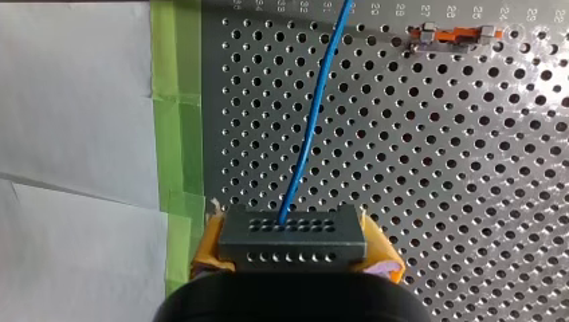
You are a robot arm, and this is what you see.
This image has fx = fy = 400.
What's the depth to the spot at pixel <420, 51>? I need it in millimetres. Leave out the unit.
338
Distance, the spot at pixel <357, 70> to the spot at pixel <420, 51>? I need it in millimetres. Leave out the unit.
53
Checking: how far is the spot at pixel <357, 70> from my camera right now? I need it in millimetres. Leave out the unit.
353
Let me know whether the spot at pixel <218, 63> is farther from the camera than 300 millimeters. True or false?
true
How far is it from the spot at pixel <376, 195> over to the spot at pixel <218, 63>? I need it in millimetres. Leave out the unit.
195
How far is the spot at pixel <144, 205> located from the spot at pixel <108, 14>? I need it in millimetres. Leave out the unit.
194
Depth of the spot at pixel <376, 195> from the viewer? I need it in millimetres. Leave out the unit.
390
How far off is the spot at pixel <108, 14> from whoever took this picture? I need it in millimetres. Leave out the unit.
387
